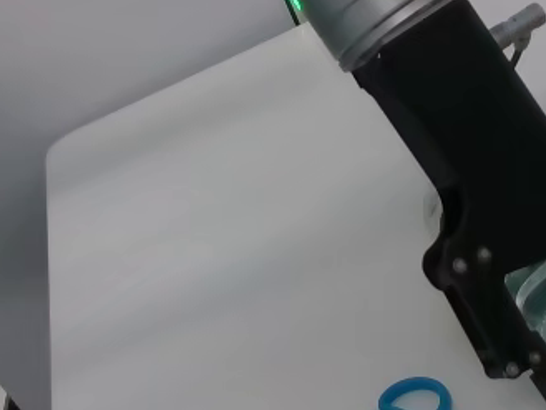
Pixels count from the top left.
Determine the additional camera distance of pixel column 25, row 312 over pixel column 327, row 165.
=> 29.5 cm
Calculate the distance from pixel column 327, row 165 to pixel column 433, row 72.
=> 32.6 cm
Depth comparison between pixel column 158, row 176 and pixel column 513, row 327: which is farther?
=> pixel column 158, row 176
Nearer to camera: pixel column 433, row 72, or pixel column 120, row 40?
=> pixel column 433, row 72
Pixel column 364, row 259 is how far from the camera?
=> 56.1 cm
